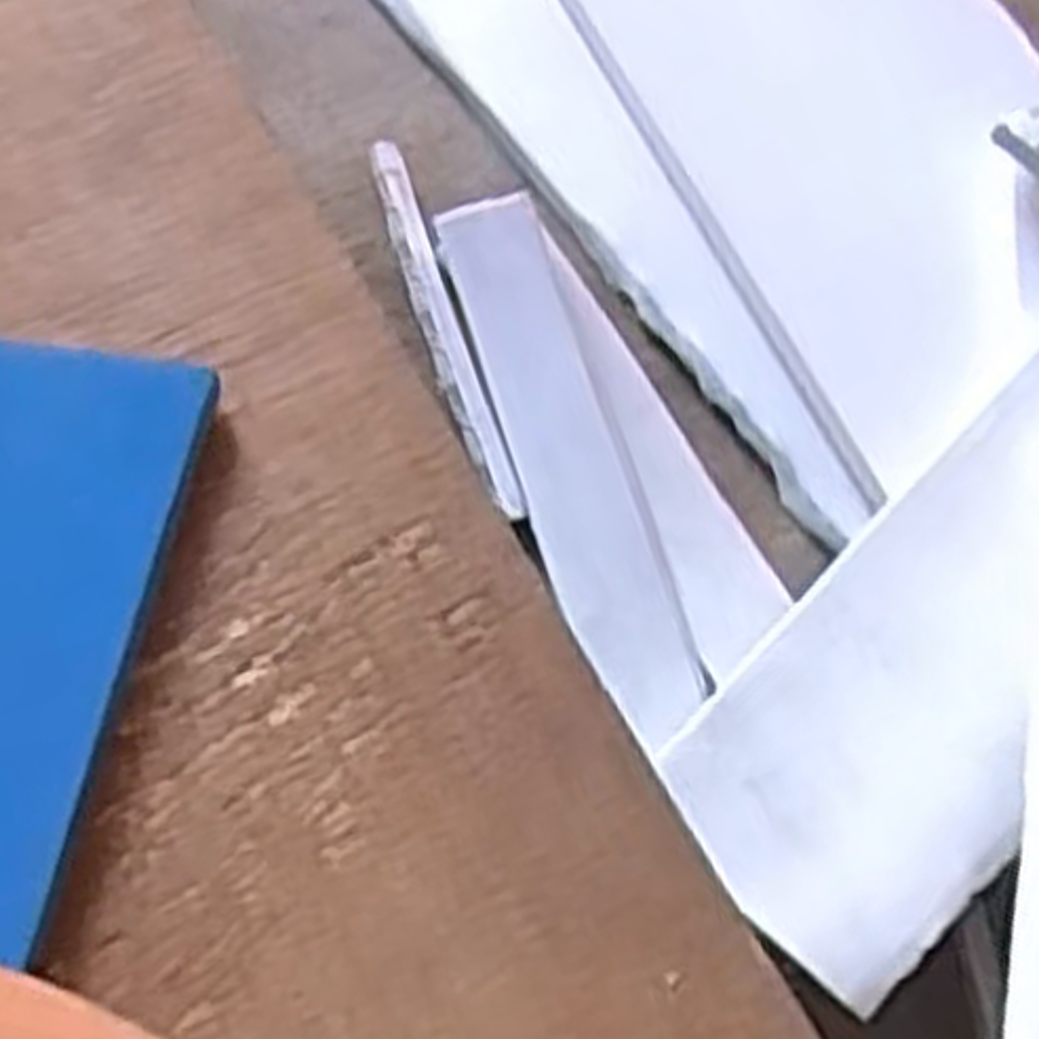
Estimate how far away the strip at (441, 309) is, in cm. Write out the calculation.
Opposite edges: (374, 142), (511, 524)
Physical size ≈ 16.5 cm
Apparent size = √((511 − 374)² + (524 − 142)²) = 406 px
Focal length ≈ 1660 px
Distance = focal length × physical size ÷ apparent size = 1660 × 16.5 ÷ 406 = 67.5 cm
